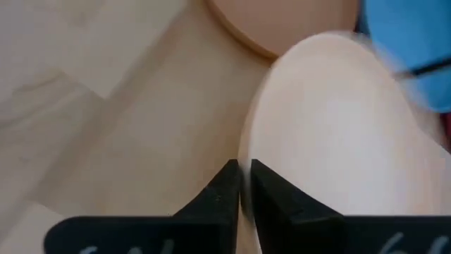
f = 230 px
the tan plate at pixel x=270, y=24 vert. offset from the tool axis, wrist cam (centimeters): up by 7.3
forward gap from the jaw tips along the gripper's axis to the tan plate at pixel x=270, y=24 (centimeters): 14.1
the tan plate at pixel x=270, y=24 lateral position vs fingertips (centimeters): right by 3.3
